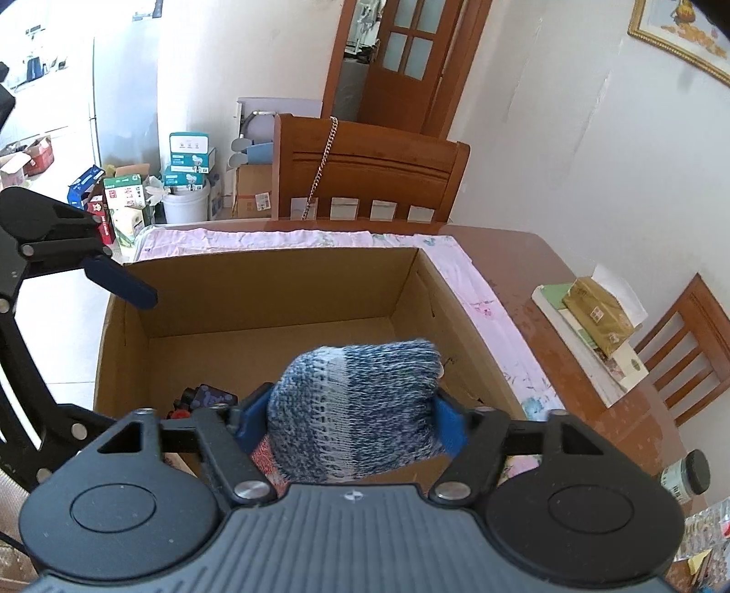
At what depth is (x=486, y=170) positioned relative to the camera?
168.8 centimetres

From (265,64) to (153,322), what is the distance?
1572 mm

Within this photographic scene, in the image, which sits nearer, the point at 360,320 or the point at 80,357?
the point at 360,320

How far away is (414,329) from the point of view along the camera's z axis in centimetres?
36.1

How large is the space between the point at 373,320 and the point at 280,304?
11.6 centimetres

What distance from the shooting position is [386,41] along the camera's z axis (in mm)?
1844

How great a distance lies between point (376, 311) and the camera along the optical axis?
39.2 centimetres

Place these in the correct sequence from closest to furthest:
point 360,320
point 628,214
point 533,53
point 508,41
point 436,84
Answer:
point 360,320 < point 628,214 < point 533,53 < point 508,41 < point 436,84

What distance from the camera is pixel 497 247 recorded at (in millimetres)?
608

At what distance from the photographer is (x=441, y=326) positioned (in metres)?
0.319

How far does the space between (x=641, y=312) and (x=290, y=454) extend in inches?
22.07

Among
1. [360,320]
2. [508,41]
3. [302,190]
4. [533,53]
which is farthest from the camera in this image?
[508,41]

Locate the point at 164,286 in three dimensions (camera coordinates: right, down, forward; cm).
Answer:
(-16.9, -2.4, 27.0)

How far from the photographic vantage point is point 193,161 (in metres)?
1.326

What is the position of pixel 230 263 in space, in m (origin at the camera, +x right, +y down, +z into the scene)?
(-0.106, -0.043, 0.278)

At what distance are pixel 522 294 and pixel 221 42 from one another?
163.0cm

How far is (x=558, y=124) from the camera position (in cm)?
115.8

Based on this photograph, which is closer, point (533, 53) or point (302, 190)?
point (302, 190)

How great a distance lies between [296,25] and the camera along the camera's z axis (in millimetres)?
1164

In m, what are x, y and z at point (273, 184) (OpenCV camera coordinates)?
(-0.148, -0.238, 0.583)

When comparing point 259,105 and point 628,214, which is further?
point 259,105

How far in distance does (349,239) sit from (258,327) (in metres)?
0.218

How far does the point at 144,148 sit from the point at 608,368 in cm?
224.9
